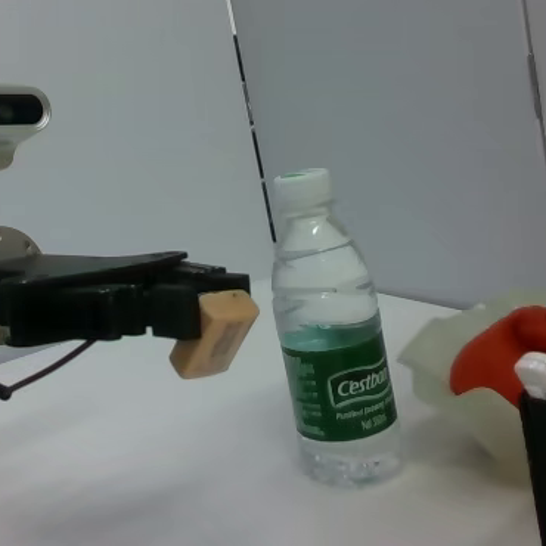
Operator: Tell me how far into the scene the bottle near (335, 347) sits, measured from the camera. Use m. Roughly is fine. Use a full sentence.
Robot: From the lens, the bottle near (335, 347) is about 0.49 metres away.
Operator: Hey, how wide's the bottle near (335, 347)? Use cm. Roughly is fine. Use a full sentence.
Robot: A grasp on the bottle near (335, 347) requires a jaw opening of about 6 centimetres.
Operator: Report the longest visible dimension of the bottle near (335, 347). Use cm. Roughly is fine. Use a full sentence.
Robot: Measured along its longest side, the bottle near (335, 347) is about 18 centimetres.
